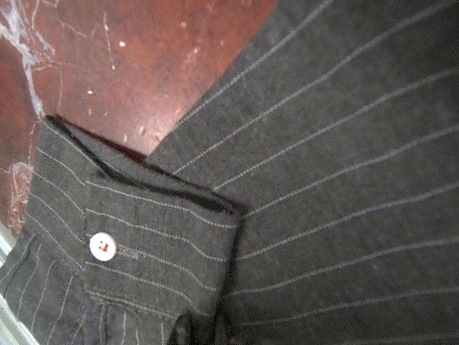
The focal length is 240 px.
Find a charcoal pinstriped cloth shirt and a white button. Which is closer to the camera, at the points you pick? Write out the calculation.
Charcoal pinstriped cloth shirt: pixel (340, 199), depth ≈ 6.7 cm
White button: pixel (102, 242), depth ≈ 10.0 cm
Compare the depths: 6.7 < 10.0
Closer to the camera: charcoal pinstriped cloth shirt
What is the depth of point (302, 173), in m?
0.070
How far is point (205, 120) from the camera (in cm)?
7.9
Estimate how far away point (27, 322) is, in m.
0.135
